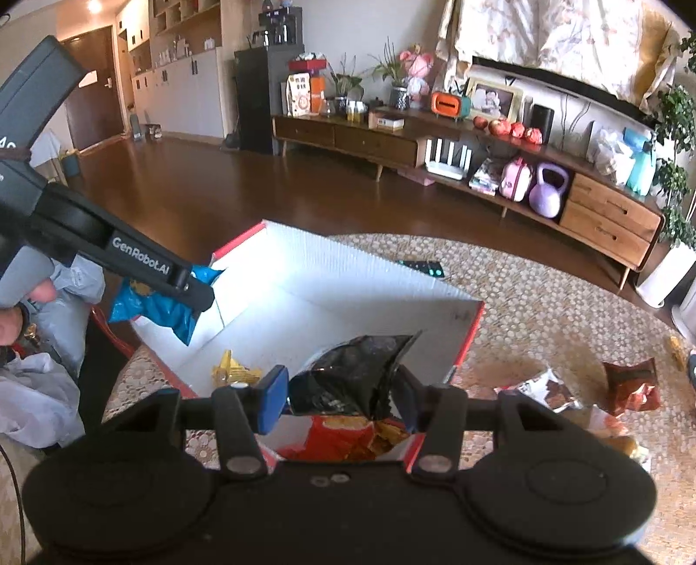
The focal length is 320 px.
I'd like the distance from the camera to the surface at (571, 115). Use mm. approximately 1210 millimeters
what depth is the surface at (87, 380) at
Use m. approximately 0.683 meters
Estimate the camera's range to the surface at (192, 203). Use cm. approximately 182.6 centimeters
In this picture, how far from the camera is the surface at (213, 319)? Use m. approximately 0.378 meters
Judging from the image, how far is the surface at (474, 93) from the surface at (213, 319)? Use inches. approximately 73.6 inches
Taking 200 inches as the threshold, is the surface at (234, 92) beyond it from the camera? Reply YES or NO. NO
